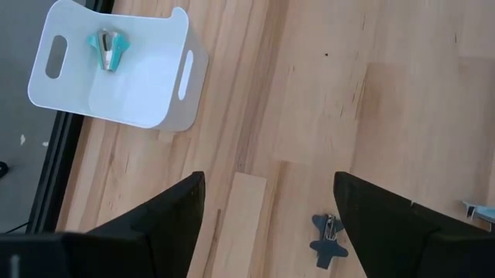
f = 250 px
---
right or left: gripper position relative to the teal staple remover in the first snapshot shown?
right
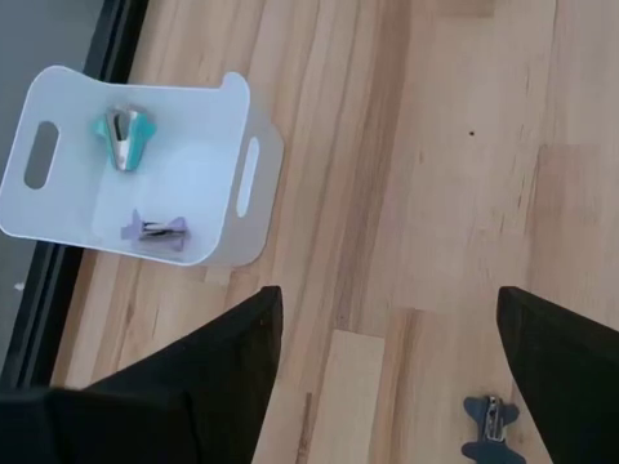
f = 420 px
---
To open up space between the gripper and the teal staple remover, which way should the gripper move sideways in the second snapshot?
right
